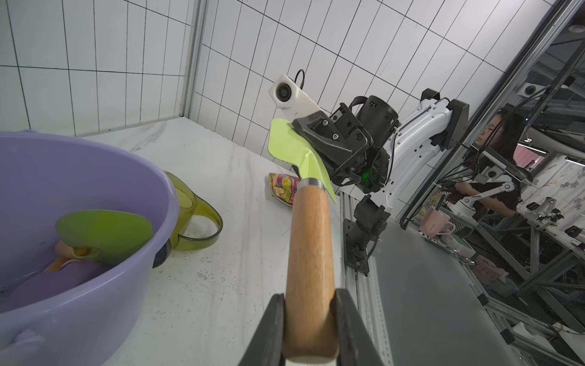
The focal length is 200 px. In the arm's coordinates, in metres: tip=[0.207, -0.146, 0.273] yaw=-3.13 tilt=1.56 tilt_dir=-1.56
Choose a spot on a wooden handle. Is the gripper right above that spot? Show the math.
Wooden handle: pixel (309, 342)
Where the gripper would land: (301, 300)
Gap right in the picture ≈ 0.001 m
Gap up in the picture ≈ -0.019 m
Picture right, in the arm's axes = (cos(yaw), sin(yaw)) = (cos(-3.13), sin(-3.13)) = (-1.000, -0.012)
Picture up, in the arm's axes = (-sin(yaw), cos(yaw)) = (0.012, -1.000)
Move = gap right · picture right + gap up · picture up = 0.001 · (-1.000, -0.012) + (-0.019) · (0.012, -1.000) = (-0.001, 0.019) m
New position = tip + move = (0.207, -0.146) + (-0.001, 0.019) = (0.206, -0.127) m
Length of the move = √((-0.001)² + 0.019²) = 0.019 m
Lined up (within 0.02 m)? 0.019 < 0.02, so yes
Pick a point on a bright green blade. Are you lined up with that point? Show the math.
Bright green blade: pixel (289, 148)
Where the gripper would land: (301, 300)
Gap right in the picture ≈ -0.021 m
Gap up in the picture ≈ 0.128 m
Picture right, in the arm's axes = (cos(yaw), sin(yaw)) = (cos(-3.13), sin(-3.13)) = (-1.000, -0.012)
Picture up, in the arm's axes = (-sin(yaw), cos(yaw)) = (0.012, -1.000)
Move = gap right · picture right + gap up · picture up = -0.021 · (-1.000, -0.012) + 0.128 · (0.012, -1.000) = (0.023, -0.128) m
New position = tip + move = (0.207, -0.146) + (0.023, -0.128) = (0.230, -0.274) m
Length of the move = √(0.023² + (-0.128)²) = 0.130 m
Lined up (within 0.02 m)? 0.130 ≥ 0.02, so no
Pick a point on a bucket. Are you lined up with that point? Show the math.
Bucket: pixel (64, 174)
Where the gripper would land: (301, 300)
Gap right in the picture ≈ -0.248 m
Gap up in the picture ≈ 0.153 m
Picture right, in the arm's axes = (cos(yaw), sin(yaw)) = (cos(-3.13), sin(-3.13)) = (-1.000, -0.012)
Picture up, in the arm's axes = (-sin(yaw), cos(yaw)) = (0.012, -1.000)
Move = gap right · picture right + gap up · picture up = -0.248 · (-1.000, -0.012) + 0.153 · (0.012, -1.000) = (0.250, -0.150) m
New position = tip + move = (0.207, -0.146) + (0.250, -0.150) = (0.457, -0.296) m
Length of the move = √(0.250² + (-0.150)²) = 0.292 m
Lined up (within 0.02 m)? 0.292 ≥ 0.02, so no
